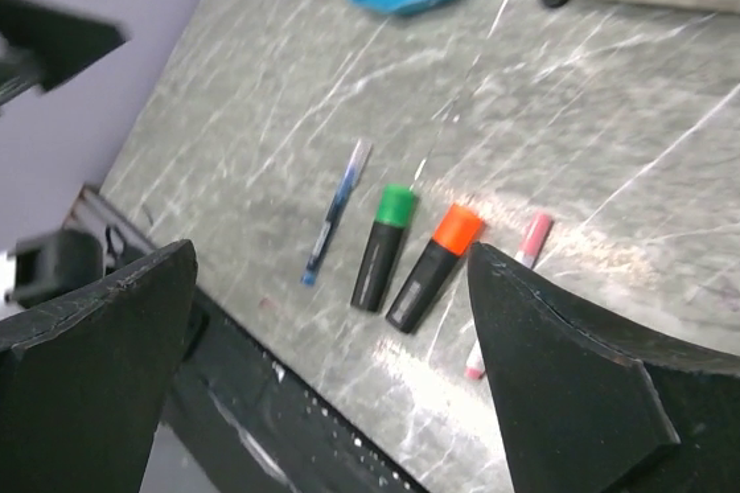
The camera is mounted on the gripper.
Input: A caption banner slides in from one edge of the photo. From which edge, bottom or top, must it come to cover the blue pen at x=361, y=148 before the orange marker at x=459, y=227?
Output: top
Input: Picture a shutter sliding up over the image from the bottom. Which gets covered first: the blue pen at x=361, y=148 or the orange marker at x=459, y=227?
Output: the orange marker
